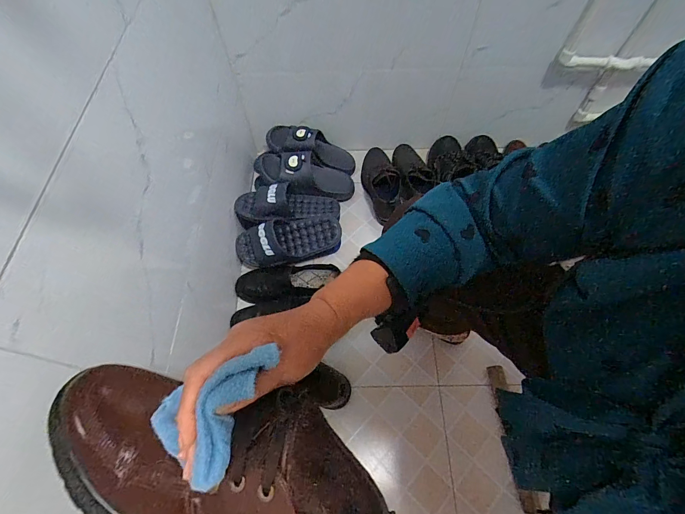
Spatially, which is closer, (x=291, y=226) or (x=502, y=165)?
(x=502, y=165)

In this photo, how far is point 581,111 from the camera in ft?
3.155

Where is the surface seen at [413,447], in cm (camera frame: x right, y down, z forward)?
(15.6, 41.6, 74.1)

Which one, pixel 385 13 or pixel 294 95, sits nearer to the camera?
pixel 385 13

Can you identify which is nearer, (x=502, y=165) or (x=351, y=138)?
(x=502, y=165)

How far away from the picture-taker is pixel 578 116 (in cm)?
97.7

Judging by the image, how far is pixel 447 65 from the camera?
88.4 cm

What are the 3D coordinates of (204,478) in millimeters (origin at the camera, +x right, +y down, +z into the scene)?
(-89, 143, 218)

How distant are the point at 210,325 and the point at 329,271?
31.3 cm

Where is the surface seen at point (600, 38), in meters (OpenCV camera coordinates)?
(0.618, -0.522, 0.811)

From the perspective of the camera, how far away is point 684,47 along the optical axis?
198mm

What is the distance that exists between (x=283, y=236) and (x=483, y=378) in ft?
1.915

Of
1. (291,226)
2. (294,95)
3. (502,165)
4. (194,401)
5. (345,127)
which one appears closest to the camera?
(194,401)

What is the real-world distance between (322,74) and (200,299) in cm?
70.2

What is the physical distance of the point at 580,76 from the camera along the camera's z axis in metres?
0.872

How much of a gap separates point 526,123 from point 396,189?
469 mm

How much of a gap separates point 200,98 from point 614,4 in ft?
3.305

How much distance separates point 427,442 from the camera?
2.440 ft

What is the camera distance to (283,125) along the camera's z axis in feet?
3.336

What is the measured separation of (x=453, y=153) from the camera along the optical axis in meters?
0.972

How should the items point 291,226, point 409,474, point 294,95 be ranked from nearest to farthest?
point 409,474
point 291,226
point 294,95

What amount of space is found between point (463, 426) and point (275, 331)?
26.17 inches

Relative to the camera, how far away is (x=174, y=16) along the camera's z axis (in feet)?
2.554
